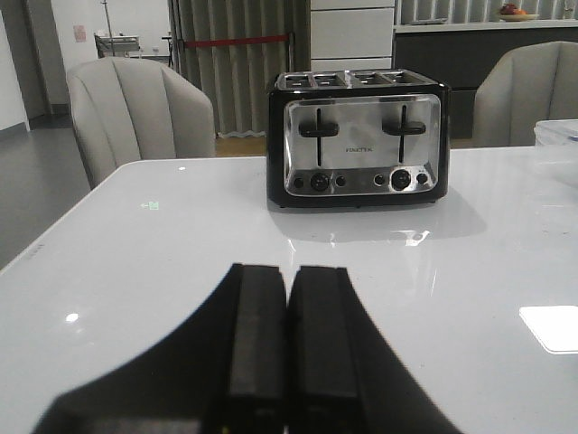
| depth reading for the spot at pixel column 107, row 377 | 6.7 cm |
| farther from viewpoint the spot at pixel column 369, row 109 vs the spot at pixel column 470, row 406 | The spot at pixel column 369, row 109 |
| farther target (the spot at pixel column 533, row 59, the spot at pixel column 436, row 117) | The spot at pixel column 533, row 59 |
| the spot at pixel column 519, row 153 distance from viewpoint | 88.2 cm |
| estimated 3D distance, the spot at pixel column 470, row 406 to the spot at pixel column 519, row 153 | 69.3 cm |
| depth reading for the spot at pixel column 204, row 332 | 8.3 cm |
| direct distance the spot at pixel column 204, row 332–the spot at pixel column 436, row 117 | 57.5 cm |
